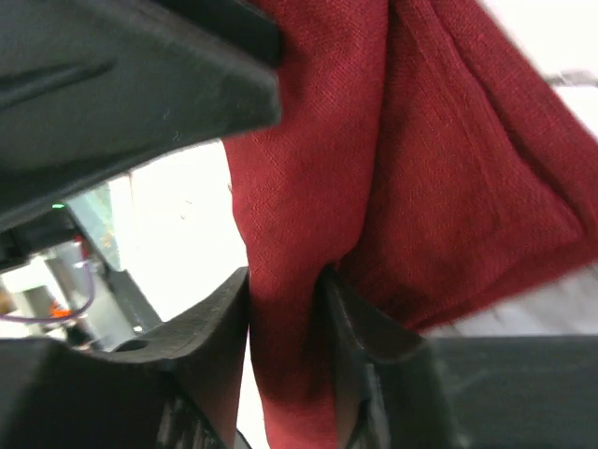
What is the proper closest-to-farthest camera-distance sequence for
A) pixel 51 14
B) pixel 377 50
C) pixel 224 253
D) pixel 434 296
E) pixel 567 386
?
pixel 567 386, pixel 51 14, pixel 377 50, pixel 434 296, pixel 224 253

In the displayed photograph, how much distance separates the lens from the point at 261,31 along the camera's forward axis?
0.303ft

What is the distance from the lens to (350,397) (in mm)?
75

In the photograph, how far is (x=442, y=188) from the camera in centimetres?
10.1

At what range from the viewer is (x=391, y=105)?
10.1cm

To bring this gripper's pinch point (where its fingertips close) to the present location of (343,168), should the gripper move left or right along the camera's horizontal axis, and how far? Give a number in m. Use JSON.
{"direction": "right", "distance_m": 0.018}

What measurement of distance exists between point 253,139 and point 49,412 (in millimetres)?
81

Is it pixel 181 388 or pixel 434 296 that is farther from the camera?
pixel 434 296

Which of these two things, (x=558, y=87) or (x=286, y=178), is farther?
(x=286, y=178)

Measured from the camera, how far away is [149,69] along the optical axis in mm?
71

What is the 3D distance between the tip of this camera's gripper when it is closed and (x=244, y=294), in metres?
0.026

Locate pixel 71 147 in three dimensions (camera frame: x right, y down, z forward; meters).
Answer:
(-0.051, -0.017, 0.080)

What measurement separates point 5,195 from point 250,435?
298mm

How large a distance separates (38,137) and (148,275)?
0.299 m

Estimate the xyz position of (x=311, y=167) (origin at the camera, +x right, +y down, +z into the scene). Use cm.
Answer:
(0.3, -1.6, 10.1)

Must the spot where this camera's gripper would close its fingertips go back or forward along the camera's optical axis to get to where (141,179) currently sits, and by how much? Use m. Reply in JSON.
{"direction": "forward", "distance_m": 0.120}

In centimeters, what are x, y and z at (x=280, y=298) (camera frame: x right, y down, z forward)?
(-0.7, 2.3, 11.7)

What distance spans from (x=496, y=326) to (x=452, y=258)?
25 mm

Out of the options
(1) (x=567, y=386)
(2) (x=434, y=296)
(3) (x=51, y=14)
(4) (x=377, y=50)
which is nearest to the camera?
(1) (x=567, y=386)

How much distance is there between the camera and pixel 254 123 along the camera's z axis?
0.086m

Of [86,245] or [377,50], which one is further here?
[86,245]

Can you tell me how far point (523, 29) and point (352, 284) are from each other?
0.087m

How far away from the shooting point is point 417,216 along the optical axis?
109mm

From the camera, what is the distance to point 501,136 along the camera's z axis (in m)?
0.085

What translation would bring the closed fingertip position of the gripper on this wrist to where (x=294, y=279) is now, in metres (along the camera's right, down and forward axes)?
(0.004, -0.003, -0.035)

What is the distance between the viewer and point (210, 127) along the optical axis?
84 mm

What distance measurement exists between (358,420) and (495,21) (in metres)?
0.088
